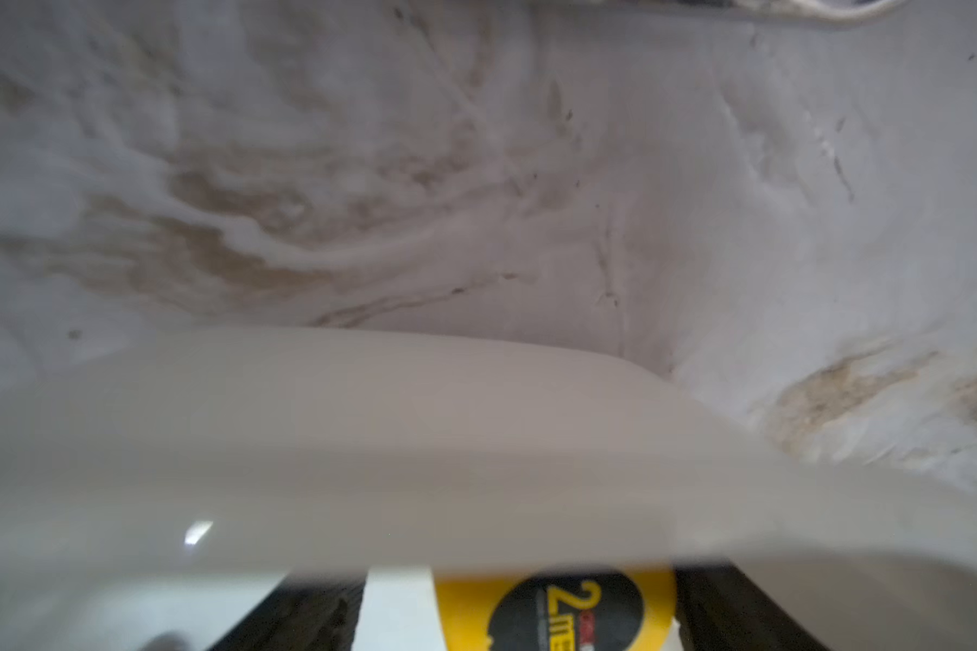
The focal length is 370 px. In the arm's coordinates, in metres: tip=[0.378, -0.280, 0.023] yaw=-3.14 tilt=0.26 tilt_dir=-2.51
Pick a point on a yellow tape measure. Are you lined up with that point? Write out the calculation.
Yellow tape measure: pixel (556, 612)
Spot straight below the gripper: (515, 545)
Error right in the image ≈ 0.004 m
Error up in the image ≈ 0.007 m, ignoring height (the point only appears below the landing spot because of the viewpoint)
Image right, in the arm's axes = (cos(yaw), sin(yaw)) = (cos(-3.14), sin(-3.14)) = (-1.000, -0.002)
Image up, in the arm's axes = (-sin(yaw), cos(yaw)) = (0.002, -1.000)
Move = error right × image right + error up × image up = 0.004 × (-1.000, -0.002) + 0.007 × (0.002, -1.000) = (-0.004, -0.007) m
Target = tip + move = (0.378, -0.280) + (-0.004, -0.007) = (0.374, -0.287) m
Distance to move = √((-0.004)² + (-0.007)²) = 0.008 m
Lined up (within 0.02 m)? 0.008 < 0.02, so yes
